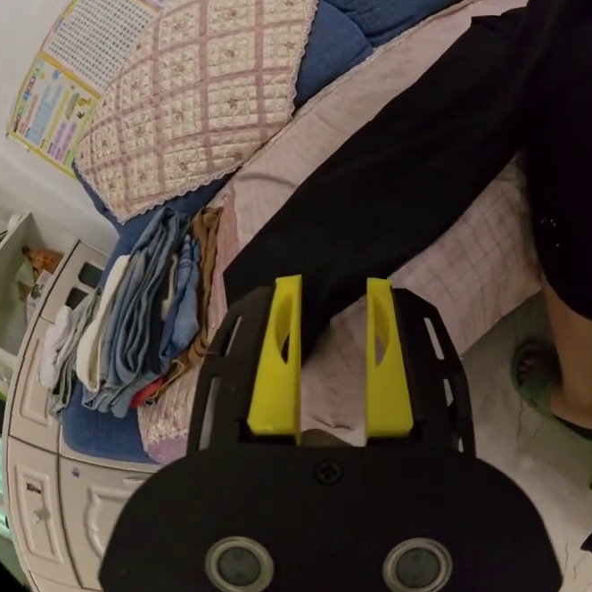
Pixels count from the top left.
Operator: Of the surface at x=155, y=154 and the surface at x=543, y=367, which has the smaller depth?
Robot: Of the surface at x=155, y=154 and the surface at x=543, y=367, the lower depth value goes to the surface at x=543, y=367.
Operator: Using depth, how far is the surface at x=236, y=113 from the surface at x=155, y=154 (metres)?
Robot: The real-world distance between the surface at x=236, y=113 and the surface at x=155, y=154 is approximately 0.507 m.
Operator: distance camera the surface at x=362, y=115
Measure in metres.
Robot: The surface at x=362, y=115 is at a depth of 0.647 m.
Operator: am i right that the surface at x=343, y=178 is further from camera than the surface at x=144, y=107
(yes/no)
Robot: no
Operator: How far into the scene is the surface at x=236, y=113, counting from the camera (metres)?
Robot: The camera sees the surface at x=236, y=113 at a depth of 1.008 m.
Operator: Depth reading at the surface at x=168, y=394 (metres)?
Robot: The range from the camera to the surface at x=168, y=394 is 0.879 m.
